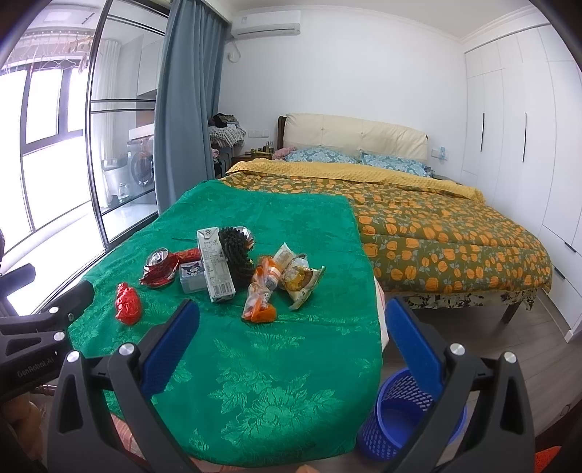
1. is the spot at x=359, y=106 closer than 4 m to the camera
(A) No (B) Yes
B
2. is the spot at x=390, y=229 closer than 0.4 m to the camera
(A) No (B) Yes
A
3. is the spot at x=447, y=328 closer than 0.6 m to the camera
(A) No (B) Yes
A
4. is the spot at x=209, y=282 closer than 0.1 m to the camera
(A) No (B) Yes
A
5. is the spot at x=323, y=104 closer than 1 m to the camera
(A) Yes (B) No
B
